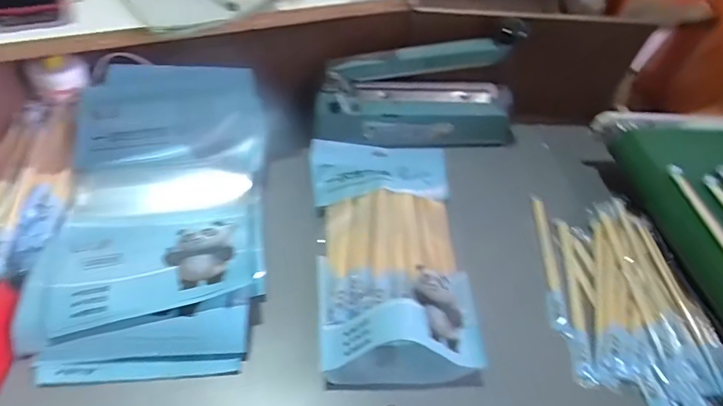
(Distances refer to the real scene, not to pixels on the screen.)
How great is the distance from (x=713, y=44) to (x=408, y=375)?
0.669 metres

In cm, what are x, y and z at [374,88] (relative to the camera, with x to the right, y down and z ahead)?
(1.8, -16.4, 62.6)

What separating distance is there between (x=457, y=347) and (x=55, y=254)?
0.423 m

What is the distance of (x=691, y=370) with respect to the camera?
1.461 ft

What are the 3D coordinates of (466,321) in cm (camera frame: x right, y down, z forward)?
(11.0, 12.4, 45.8)

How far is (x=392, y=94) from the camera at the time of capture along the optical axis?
0.625m

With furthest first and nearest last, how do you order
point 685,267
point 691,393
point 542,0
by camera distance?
point 542,0 > point 685,267 > point 691,393

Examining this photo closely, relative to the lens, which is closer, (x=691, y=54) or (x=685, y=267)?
(x=685, y=267)

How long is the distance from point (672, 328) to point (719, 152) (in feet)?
1.435

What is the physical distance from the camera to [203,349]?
0.435 metres

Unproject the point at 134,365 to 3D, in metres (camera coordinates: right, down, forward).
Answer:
(-0.224, 0.161, 0.431)

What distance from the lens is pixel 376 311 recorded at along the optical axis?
425 mm

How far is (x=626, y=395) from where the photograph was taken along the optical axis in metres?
0.437

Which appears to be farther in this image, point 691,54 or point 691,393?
point 691,54

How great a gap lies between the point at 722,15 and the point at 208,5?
70.3 centimetres

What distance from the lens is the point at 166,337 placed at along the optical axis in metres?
0.434

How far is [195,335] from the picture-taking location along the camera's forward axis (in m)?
0.436

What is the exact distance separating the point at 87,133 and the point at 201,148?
14.2 centimetres

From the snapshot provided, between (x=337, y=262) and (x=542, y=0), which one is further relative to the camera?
(x=542, y=0)

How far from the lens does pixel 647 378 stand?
0.446m

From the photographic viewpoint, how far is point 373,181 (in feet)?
1.848

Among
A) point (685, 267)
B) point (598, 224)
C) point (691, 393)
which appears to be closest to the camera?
point (691, 393)

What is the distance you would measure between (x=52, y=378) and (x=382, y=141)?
1.552ft
